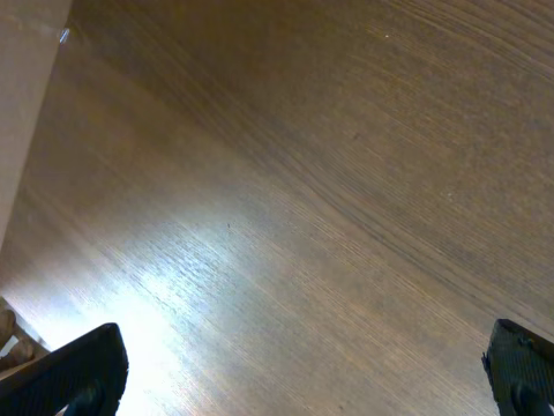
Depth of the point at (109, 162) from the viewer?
Close to 17.5 in.
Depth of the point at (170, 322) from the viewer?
Close to 16.9 in.
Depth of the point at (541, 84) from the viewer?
Close to 9.6 in.
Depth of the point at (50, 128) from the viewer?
Close to 19.2 in.
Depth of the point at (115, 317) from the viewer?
Close to 18.5 in.
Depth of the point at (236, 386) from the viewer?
Close to 15.7 in.
